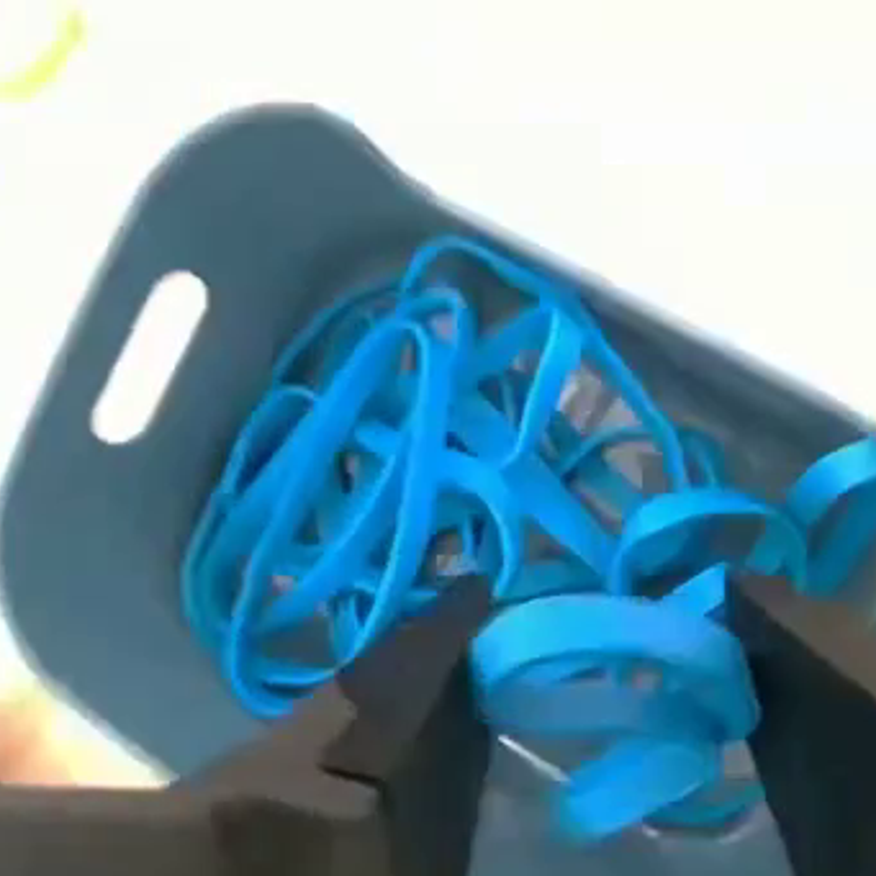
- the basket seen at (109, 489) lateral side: Left
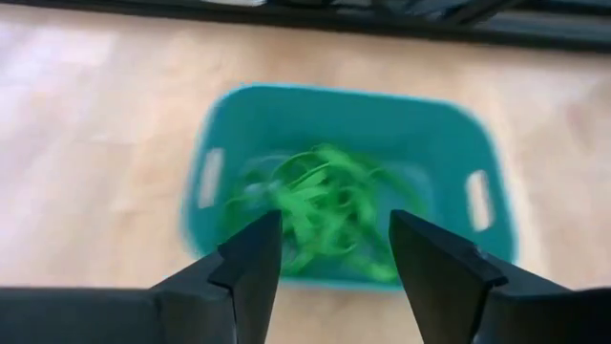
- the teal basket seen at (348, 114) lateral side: Right
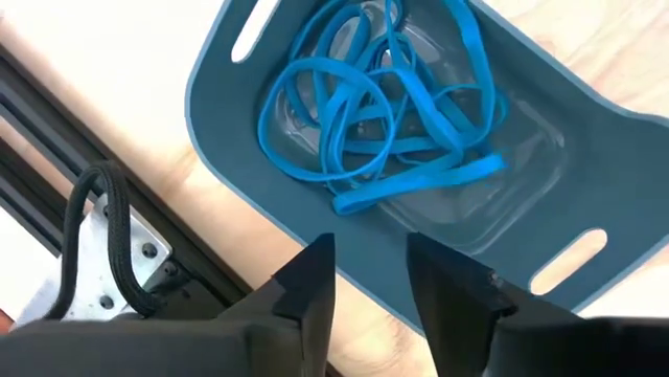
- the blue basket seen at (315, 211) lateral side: Left
